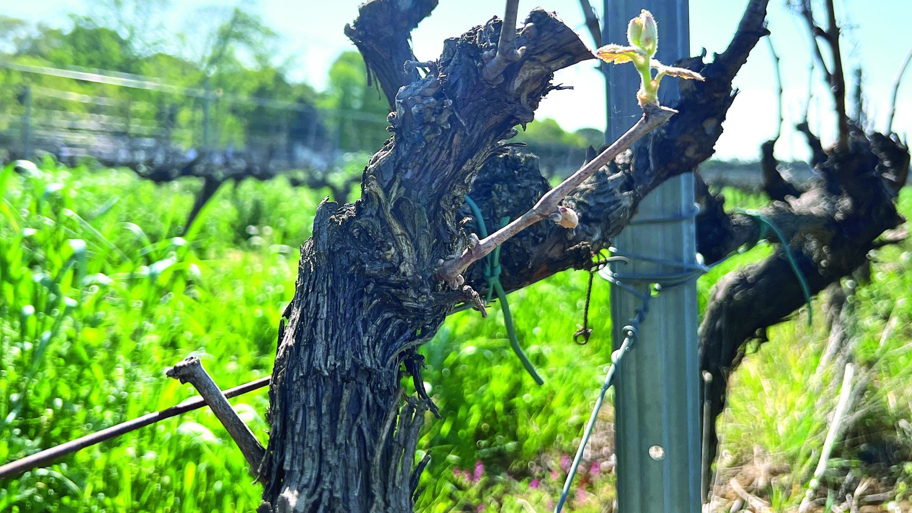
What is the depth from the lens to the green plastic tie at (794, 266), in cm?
64.1
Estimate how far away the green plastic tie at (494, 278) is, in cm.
40.2
